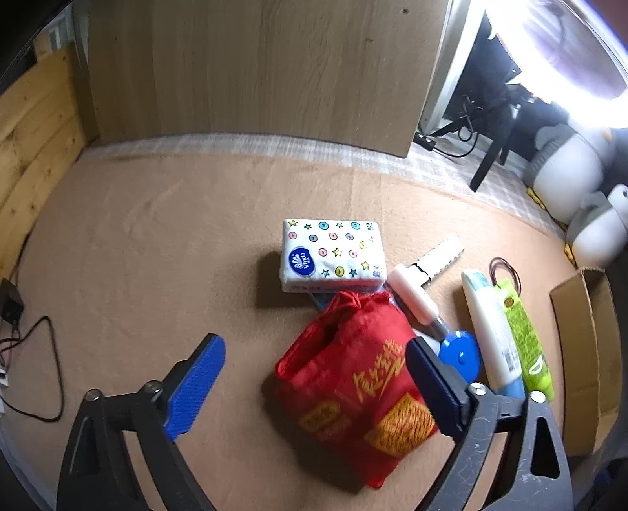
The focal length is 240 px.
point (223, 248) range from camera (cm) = 20.8
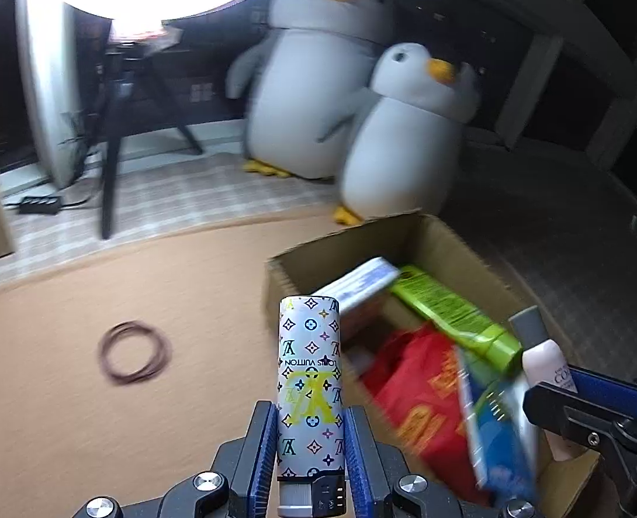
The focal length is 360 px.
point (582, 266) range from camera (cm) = 48.2
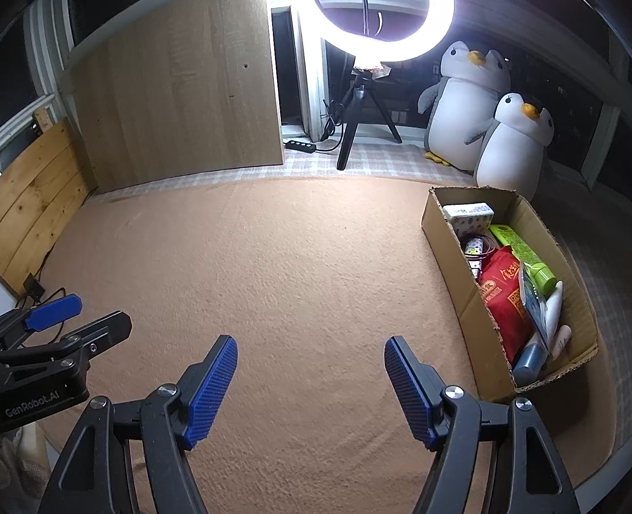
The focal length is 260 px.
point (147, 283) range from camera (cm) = 31.5
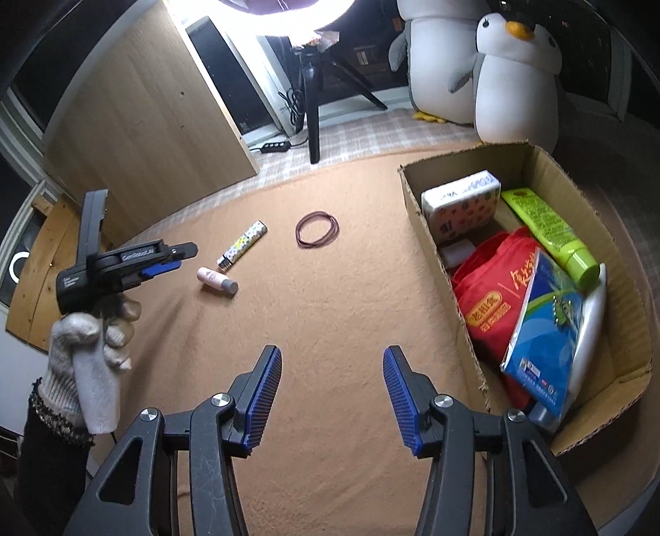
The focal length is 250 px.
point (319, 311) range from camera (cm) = 24.9
